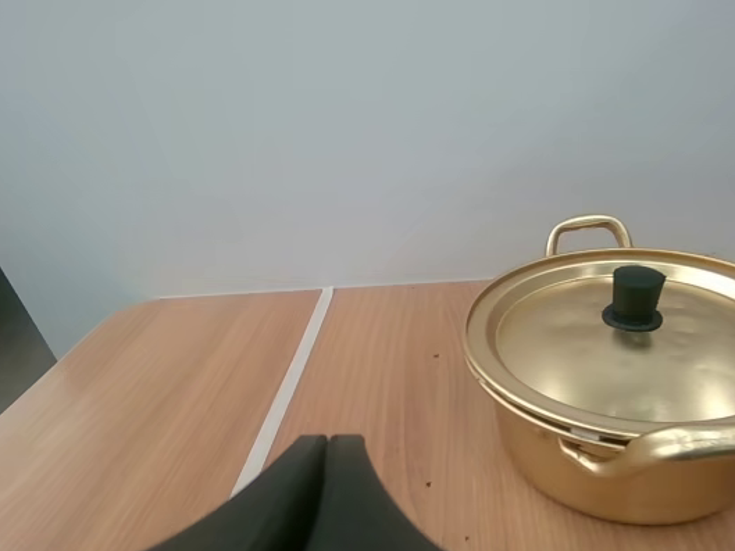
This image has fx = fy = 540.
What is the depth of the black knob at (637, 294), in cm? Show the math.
Physical size ≈ 3.3 cm
Edge pixels: (628, 332), (644, 266)
Apparent size = √((644 - 628)² + (332 - 266)²) = 68 px
Depth = focal length · physical size / apparent size = 540 · 3.3 / 68 = 26.2 cm
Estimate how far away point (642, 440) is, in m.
0.194
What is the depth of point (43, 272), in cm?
55.5
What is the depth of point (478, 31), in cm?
38.7
